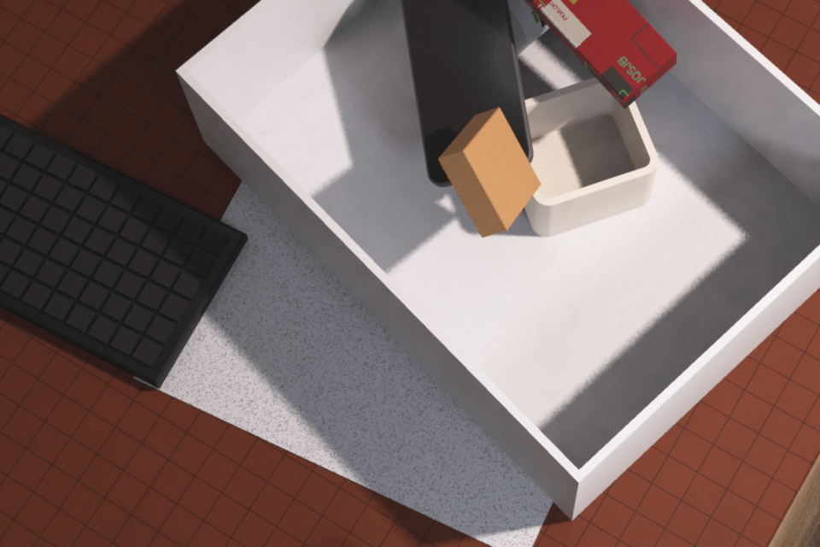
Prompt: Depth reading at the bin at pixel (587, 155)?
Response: 4.2 feet

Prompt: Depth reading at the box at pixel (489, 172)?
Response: 3.8 feet

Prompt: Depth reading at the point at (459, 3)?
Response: 4.1 feet

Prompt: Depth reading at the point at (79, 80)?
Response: 4.4 feet

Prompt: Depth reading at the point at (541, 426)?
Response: 4.0 feet

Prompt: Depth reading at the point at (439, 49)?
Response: 4.1 feet

